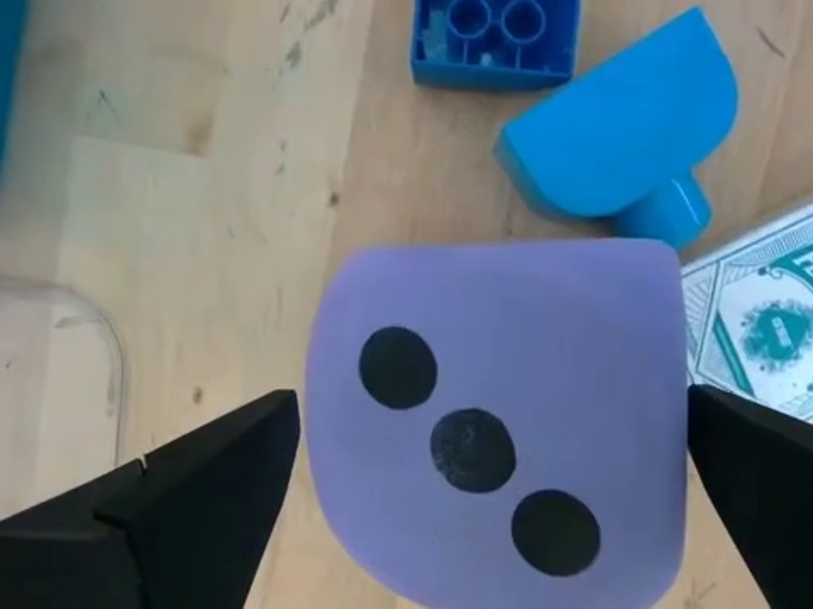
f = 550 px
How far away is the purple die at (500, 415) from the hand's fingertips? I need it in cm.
0.6 cm.

